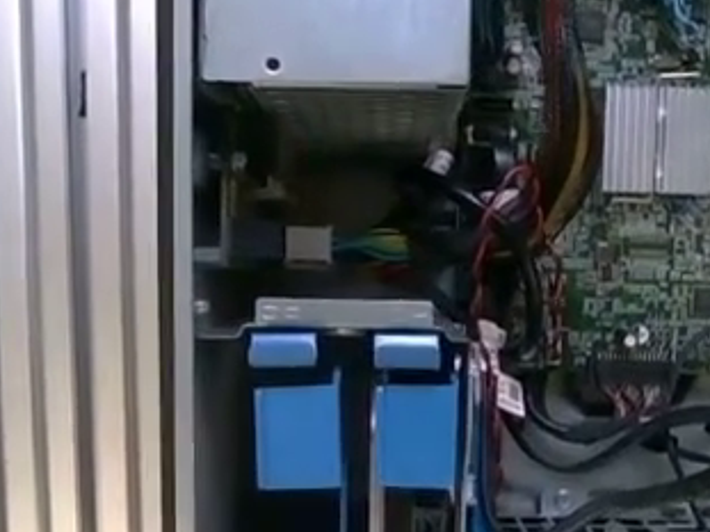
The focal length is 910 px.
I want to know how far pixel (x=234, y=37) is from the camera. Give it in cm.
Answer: about 21.5 cm
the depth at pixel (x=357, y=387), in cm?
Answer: about 23.4 cm
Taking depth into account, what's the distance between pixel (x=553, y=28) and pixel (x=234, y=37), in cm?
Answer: about 11.7 cm
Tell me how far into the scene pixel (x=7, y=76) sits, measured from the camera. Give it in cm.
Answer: about 38.5 cm
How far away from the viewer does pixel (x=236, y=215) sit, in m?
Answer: about 0.246 m
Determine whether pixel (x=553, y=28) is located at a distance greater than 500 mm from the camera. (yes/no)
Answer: no
